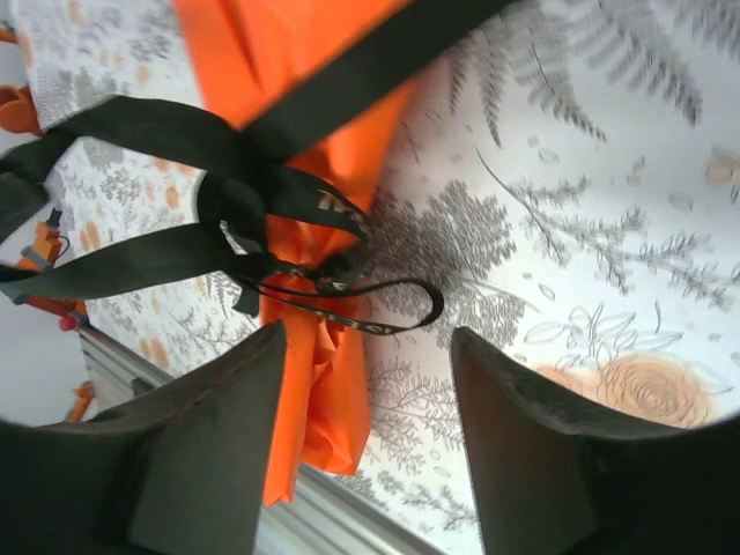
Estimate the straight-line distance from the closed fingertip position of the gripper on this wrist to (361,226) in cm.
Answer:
6.2

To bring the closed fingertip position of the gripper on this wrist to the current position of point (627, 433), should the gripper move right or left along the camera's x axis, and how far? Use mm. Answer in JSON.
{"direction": "right", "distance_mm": 37}

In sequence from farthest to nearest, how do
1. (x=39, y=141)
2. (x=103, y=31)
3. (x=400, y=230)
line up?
(x=103, y=31)
(x=400, y=230)
(x=39, y=141)

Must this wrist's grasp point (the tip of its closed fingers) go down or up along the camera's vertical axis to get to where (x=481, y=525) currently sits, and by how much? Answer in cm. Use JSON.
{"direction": "down", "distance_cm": 4.2}

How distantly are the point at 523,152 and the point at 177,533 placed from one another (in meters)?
0.182

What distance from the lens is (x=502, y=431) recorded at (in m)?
0.093

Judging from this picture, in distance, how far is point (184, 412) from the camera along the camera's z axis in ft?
0.251

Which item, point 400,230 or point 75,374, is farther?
point 75,374

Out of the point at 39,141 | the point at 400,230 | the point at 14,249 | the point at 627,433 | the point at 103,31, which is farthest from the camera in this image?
the point at 14,249

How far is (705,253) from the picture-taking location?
0.162 meters

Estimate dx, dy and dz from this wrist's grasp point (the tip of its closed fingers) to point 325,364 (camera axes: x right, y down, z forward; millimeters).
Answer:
(-23, 28, 91)

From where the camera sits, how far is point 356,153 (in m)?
0.196

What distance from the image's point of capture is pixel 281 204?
8.22 inches

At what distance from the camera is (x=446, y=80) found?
0.687 ft

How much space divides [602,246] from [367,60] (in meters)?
0.120

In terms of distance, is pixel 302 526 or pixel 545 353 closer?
pixel 545 353

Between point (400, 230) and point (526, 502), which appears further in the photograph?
point (400, 230)

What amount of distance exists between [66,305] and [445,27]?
0.762 metres

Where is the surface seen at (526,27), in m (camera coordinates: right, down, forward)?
(0.062, -0.100, 0.181)

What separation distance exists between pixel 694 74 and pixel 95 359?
0.814 metres

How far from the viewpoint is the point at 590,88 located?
0.172m

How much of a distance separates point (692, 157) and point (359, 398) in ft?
0.658

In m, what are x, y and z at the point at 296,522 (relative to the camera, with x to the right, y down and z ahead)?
(-0.070, 0.228, 0.418)

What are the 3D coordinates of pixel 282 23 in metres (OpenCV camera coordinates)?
(-0.037, -0.104, 0.186)

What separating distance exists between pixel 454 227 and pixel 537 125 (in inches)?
2.40

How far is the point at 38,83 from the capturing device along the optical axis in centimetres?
55.9

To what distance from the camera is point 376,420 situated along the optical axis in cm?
30.5
